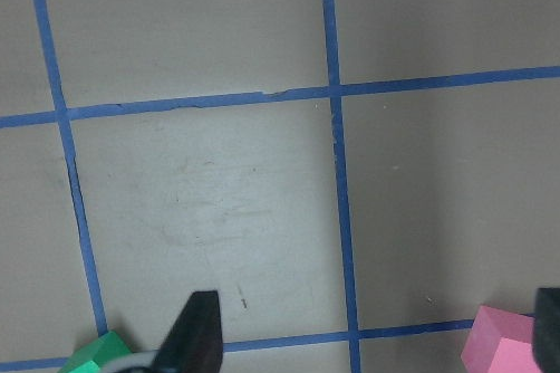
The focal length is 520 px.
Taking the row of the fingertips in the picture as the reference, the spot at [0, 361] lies below it.
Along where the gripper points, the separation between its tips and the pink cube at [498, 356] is 26.9 centimetres.
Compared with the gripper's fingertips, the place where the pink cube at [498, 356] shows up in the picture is lower.
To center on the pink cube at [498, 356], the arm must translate right.
